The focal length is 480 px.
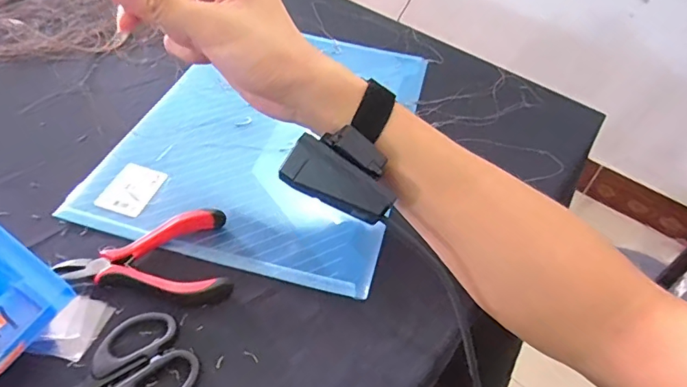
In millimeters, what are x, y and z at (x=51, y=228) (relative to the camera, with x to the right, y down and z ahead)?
(-212, 26, 350)

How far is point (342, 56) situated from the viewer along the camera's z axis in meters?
0.554

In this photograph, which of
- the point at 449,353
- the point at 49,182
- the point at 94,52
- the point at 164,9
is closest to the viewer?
the point at 164,9

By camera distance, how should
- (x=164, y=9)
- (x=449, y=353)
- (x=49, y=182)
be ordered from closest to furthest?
(x=164, y=9) → (x=449, y=353) → (x=49, y=182)

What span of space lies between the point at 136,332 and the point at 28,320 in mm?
58

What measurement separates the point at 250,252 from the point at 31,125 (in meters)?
0.242

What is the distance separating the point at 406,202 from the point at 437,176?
0.091 feet

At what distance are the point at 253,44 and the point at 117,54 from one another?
11.99 inches

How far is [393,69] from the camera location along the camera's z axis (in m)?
0.536

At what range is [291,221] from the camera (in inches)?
14.94

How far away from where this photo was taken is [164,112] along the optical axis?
0.447m

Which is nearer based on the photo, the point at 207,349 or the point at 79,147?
the point at 207,349

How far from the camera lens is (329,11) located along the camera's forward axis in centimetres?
64.4

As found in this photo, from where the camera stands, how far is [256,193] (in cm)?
39.7

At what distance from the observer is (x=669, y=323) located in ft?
0.907

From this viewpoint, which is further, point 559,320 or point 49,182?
point 49,182

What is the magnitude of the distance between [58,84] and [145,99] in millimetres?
89

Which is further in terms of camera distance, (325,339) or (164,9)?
(325,339)

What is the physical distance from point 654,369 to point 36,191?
43.6 cm

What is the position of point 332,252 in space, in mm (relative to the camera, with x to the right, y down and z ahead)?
(-8, 43, 357)

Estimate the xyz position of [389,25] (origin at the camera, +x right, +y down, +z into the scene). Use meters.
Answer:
(0.059, -0.218, 0.628)

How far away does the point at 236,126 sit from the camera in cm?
44.2

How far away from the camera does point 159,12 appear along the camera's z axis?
0.277m
